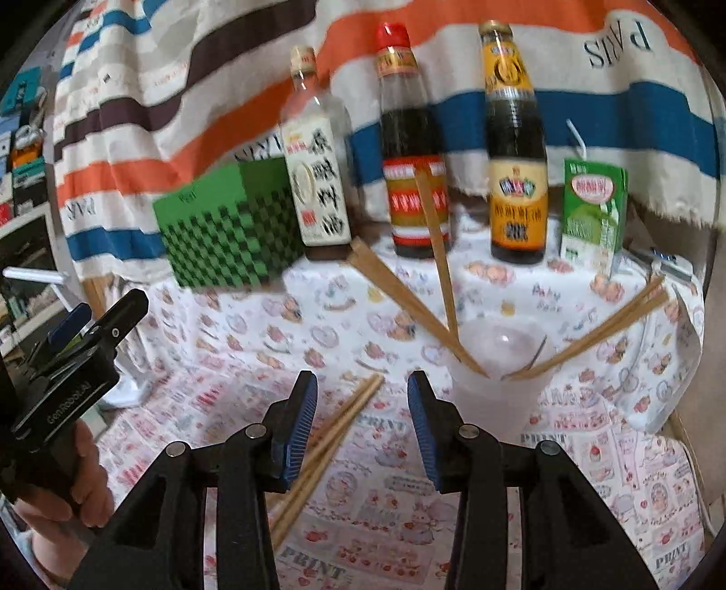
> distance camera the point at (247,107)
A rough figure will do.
282 mm
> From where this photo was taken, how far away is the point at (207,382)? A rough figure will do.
366 mm
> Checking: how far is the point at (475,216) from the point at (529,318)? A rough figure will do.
148 mm
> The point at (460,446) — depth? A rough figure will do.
71 mm
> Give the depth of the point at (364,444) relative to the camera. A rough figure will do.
254 mm
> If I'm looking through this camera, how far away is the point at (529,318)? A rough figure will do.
235 mm
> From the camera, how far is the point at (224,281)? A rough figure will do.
301 mm
